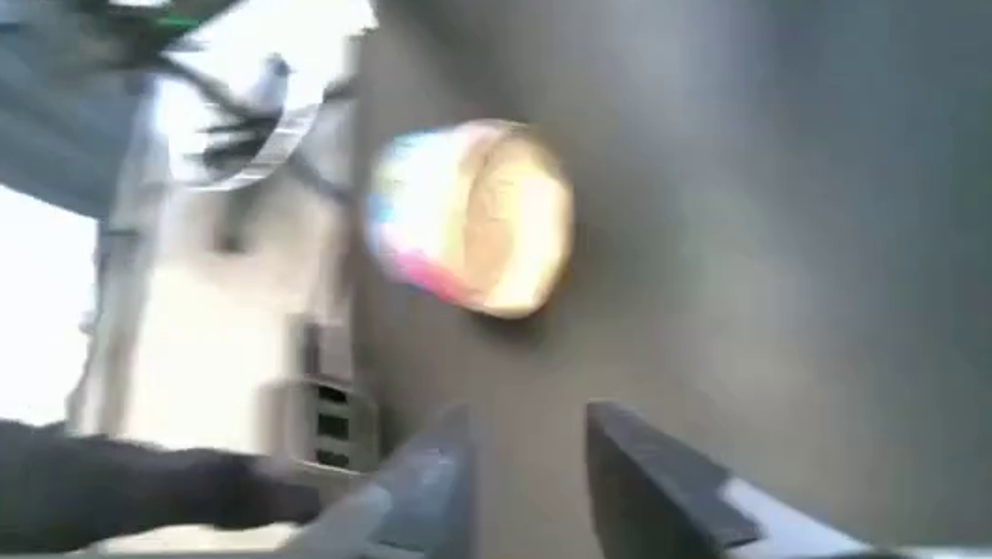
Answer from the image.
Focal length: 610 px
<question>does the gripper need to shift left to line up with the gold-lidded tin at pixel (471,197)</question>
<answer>yes</answer>
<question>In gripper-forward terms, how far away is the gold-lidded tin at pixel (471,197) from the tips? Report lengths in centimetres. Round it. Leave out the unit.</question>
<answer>17</answer>
